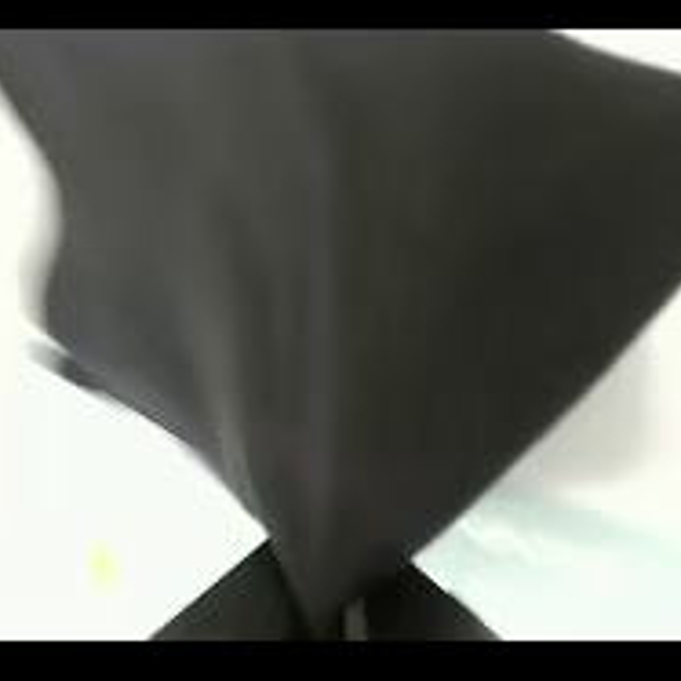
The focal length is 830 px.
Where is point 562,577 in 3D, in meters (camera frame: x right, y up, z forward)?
(0.067, -0.072, 0.253)

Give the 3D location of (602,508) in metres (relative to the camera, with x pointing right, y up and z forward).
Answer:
(0.075, -0.048, 0.238)

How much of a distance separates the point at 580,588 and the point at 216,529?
0.213 meters

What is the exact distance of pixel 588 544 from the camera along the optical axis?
0.801 feet

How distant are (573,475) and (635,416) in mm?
29

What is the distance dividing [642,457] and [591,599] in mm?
50

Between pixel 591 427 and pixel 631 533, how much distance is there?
31mm

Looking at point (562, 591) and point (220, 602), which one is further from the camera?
point (562, 591)

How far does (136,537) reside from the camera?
19.15 inches

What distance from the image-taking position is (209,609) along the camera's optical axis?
0.140m

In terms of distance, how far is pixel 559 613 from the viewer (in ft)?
0.839

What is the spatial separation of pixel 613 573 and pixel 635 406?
0.168 feet

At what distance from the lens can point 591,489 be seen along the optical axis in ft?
0.789

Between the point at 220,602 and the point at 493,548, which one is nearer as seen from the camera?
the point at 220,602

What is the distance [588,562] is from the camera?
245mm

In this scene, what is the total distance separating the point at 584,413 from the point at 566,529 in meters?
0.037

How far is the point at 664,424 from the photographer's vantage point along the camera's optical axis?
0.218 metres

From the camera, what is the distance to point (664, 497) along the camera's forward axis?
223mm

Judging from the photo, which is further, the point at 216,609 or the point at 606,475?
the point at 606,475

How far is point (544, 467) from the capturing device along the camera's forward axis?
0.830ft

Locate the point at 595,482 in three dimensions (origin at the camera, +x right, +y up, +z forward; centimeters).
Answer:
(7.3, -4.1, 23.9)
